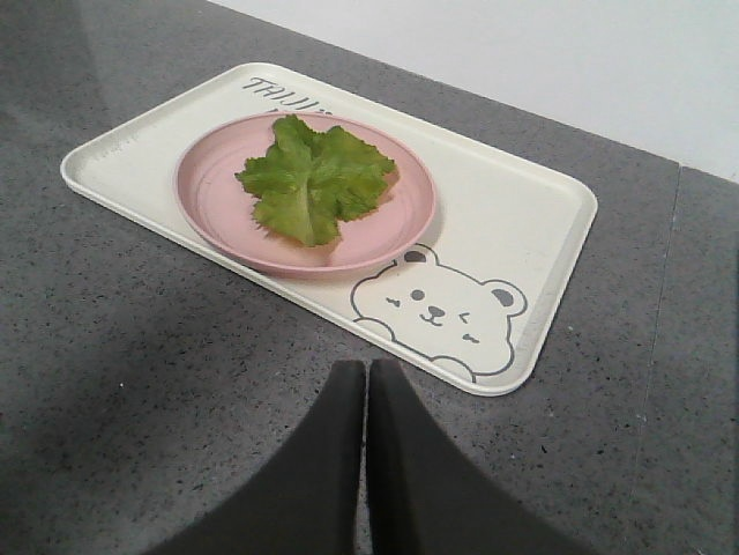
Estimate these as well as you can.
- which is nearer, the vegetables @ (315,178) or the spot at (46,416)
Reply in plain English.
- Looking at the vegetables @ (315,178) and the spot at (46,416), the camera sits closer to the spot at (46,416).
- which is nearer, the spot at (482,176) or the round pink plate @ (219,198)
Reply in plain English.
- Looking at the spot at (482,176) and the round pink plate @ (219,198), the camera sits closer to the round pink plate @ (219,198).
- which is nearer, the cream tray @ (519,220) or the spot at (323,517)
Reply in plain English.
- Looking at the cream tray @ (519,220) and the spot at (323,517), the camera sits closer to the spot at (323,517).
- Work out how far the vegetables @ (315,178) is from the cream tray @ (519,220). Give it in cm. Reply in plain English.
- Going straight from the vegetables @ (315,178) to the cream tray @ (519,220) covers 17.5 cm.
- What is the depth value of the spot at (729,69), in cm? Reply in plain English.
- In camera coordinates, the spot at (729,69) has a depth of 53.5 cm.
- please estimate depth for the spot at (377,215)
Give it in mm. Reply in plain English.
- The camera sees the spot at (377,215) at a depth of 455 mm.
